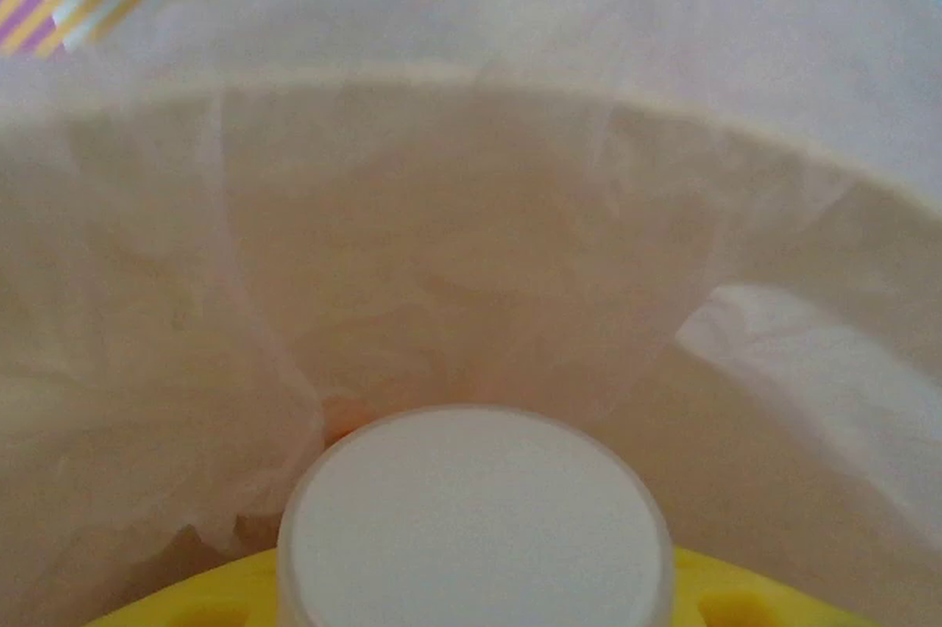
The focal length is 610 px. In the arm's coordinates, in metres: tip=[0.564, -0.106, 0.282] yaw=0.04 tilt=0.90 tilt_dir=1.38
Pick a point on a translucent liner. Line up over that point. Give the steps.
Translucent liner: pixel (439, 244)
Where the gripper would land: (465, 570)
Error right in the image ≈ -0.008 m
Error up in the image ≈ 0.045 m
Image right, in the arm's axes = (cos(yaw), sin(yaw)) = (cos(0.04), sin(0.04)) = (0.999, 0.040)
Image up, in the arm's axes = (-sin(yaw), cos(yaw)) = (-0.040, 0.999)
Move = error right × image right + error up × image up = -0.008 × (0.999, 0.040) + 0.045 × (-0.040, 0.999) = (-0.010, 0.045) m
Target = tip + move = (0.564, -0.106) + (-0.010, 0.045) = (0.554, -0.061) m
Distance to move = √((-0.010)² + 0.045²) = 0.046 m
Lined up to begin with (within 0.02 m)? 0.046 ≥ 0.02, so no
